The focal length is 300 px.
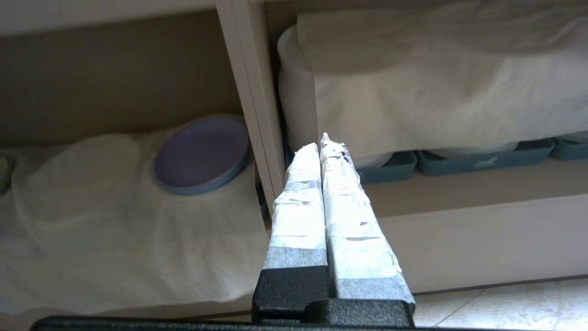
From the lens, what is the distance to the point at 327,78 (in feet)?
1.467

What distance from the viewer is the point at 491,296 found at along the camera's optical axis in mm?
767

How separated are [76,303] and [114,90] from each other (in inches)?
18.55

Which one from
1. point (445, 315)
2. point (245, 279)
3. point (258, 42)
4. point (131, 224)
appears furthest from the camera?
point (445, 315)

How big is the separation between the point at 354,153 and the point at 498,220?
0.312 m

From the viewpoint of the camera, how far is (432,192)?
0.559 m

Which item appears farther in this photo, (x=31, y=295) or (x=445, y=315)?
(x=445, y=315)

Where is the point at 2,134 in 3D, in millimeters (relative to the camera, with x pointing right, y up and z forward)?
(-767, 83, 762)

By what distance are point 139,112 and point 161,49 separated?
18.0 cm

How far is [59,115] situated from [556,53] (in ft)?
3.387

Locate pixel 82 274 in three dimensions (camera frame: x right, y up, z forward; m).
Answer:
(-0.416, -0.210, 0.567)

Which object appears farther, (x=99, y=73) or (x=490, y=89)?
(x=99, y=73)

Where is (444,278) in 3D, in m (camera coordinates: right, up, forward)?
(0.356, -0.268, 0.705)

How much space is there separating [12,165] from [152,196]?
370 mm

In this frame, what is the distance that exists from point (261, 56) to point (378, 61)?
195 millimetres

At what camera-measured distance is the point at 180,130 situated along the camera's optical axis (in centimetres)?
62.9

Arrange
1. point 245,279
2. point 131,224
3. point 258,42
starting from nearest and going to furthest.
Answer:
point 258,42 < point 131,224 < point 245,279

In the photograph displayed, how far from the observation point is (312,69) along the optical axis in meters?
0.454

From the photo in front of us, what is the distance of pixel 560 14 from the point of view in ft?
1.662

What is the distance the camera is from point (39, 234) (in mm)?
535

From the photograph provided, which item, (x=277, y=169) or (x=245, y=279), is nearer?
(x=277, y=169)

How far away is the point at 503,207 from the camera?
0.537 metres

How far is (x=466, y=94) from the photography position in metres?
0.461
